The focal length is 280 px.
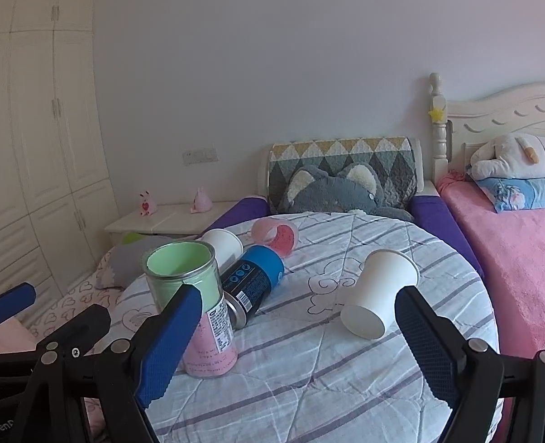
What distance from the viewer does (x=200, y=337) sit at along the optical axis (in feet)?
0.77

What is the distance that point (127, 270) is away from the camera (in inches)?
48.21

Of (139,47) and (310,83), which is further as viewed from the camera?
(139,47)

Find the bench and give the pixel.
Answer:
(324,402)

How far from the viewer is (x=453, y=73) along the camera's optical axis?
976 mm

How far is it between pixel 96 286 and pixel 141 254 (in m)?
0.40

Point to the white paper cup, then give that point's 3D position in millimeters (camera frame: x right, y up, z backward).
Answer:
(380, 294), at (107, -75, -261)

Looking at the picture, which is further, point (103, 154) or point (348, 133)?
point (103, 154)

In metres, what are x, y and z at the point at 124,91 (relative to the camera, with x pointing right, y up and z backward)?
(-1.073, 0.906, -1.629)

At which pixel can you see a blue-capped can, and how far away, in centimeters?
[253, 281], 33.6 centimeters

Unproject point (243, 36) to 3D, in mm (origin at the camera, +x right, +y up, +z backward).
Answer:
(-174, 981, -1251)

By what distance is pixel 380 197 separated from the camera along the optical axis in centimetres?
104.9

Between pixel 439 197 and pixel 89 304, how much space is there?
1.69 metres

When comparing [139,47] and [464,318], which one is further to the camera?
[139,47]

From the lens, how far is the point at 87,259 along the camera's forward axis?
1753mm

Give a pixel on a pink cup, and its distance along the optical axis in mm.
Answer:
(278, 235), 471 mm

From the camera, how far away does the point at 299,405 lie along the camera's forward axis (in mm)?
209

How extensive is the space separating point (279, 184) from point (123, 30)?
5.400 feet

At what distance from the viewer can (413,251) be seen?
0.41m

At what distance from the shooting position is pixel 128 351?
72 mm

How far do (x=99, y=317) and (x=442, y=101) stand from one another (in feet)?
4.44
